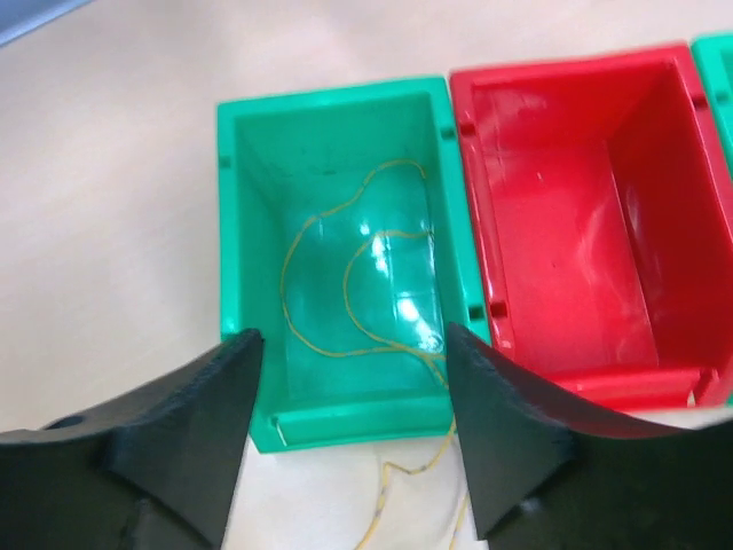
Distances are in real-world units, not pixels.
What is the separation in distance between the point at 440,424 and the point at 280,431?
8.2 centimetres

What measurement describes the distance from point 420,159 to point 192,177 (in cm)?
16.0

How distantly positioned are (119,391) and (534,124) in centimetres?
30.4

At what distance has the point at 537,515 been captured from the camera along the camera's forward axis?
0.071m

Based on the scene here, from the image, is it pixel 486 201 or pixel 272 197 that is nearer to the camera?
pixel 486 201

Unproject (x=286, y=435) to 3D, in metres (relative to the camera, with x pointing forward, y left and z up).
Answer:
(0.232, 0.042, -0.081)

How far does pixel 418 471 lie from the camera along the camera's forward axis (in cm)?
26.0

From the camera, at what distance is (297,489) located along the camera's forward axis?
0.866 feet

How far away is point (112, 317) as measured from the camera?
299mm

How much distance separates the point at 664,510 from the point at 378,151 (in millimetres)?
246

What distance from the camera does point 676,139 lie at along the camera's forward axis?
8.81 inches

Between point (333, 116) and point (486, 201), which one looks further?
point (333, 116)

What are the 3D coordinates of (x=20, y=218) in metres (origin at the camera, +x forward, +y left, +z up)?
(0.323, 0.252, 0.043)

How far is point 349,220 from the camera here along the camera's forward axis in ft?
0.964

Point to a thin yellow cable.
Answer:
(346, 285)

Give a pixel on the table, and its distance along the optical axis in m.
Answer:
(401, 494), 0.258 m

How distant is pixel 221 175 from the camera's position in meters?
0.223

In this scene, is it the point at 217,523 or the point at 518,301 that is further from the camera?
the point at 518,301

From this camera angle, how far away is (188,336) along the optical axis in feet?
0.957
